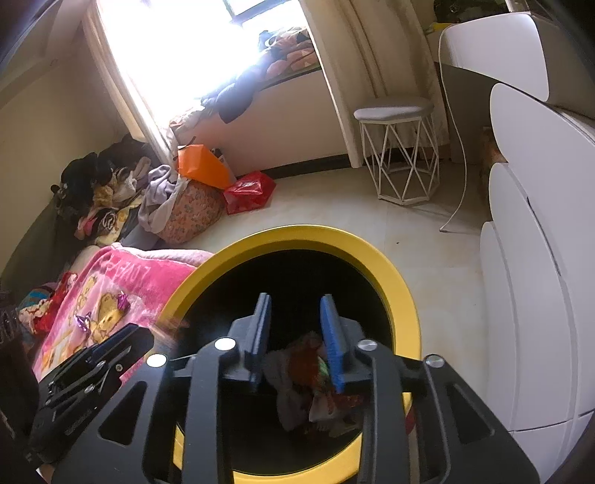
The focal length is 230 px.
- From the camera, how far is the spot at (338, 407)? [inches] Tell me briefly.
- That's 9.7 inches.
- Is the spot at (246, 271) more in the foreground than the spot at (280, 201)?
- Yes.
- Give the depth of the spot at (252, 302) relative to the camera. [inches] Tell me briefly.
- It's 11.5 inches away.
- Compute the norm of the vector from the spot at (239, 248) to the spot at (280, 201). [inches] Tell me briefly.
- Roughly 45.8 inches in a straight line.
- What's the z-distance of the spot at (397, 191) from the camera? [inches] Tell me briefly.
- It's about 39.2 inches away.
